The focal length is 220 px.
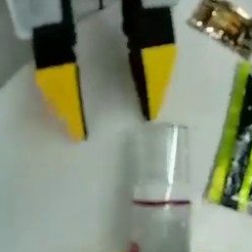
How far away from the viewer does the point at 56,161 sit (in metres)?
0.127

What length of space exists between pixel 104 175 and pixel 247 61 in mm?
147

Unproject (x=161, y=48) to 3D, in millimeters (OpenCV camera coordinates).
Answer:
(17, -41, 107)

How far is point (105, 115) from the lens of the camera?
0.447ft

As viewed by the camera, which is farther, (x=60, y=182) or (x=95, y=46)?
(x=95, y=46)

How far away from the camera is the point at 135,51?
4.40 inches

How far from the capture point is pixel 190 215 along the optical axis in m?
0.099

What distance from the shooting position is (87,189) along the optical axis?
0.403 feet

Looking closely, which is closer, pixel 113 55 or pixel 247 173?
pixel 247 173

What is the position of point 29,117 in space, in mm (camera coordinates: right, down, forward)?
(-65, -8, 134)

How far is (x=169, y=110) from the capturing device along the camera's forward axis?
0.140m

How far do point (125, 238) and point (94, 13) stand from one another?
169 millimetres

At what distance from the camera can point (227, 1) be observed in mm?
179

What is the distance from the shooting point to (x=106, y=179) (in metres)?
0.125

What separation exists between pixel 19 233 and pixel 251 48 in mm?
234

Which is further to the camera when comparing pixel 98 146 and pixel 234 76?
pixel 234 76

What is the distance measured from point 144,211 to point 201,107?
3.23 inches
